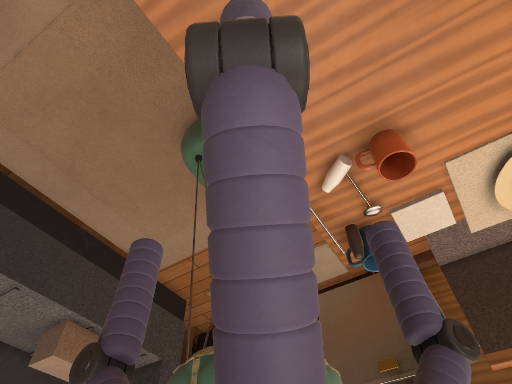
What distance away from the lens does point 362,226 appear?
3.050ft

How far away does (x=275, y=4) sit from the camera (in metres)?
0.582

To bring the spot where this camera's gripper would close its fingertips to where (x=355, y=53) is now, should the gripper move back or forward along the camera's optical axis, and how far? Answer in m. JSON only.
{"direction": "forward", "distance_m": 0.503}

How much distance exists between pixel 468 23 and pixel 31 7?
4.449 feet

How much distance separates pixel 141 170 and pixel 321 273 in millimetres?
1289

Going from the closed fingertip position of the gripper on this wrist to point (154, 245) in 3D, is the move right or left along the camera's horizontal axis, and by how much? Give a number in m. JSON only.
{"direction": "left", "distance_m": 0.043}

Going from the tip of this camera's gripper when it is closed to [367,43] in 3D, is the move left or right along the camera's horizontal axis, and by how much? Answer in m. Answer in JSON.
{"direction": "right", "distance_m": 0.196}

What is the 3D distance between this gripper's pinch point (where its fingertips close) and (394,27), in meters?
0.601

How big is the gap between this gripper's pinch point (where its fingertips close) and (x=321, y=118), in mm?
620

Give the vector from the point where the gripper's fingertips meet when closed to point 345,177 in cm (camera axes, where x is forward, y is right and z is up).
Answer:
(68.8, 20.7, 3.1)

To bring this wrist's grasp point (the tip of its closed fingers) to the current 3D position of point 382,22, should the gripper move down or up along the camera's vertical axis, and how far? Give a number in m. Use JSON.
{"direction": "up", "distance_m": 0.287}

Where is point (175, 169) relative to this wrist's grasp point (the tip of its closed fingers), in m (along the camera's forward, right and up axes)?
(1.559, -0.388, 0.106)

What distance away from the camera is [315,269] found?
2.235 metres

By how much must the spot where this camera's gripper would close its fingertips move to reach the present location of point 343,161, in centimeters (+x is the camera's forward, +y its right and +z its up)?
(62.7, 18.7, 6.3)

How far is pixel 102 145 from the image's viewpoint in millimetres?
1597

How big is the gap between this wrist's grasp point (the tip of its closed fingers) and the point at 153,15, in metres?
0.569

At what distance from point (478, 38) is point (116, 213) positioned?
1.733 meters

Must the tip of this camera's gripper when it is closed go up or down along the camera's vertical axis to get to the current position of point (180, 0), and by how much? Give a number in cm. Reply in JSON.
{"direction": "up", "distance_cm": 31.0}

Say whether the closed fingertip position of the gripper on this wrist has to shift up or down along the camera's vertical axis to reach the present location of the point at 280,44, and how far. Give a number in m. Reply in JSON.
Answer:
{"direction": "up", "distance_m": 0.016}

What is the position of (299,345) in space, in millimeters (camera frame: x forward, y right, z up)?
(39, 5, -17)
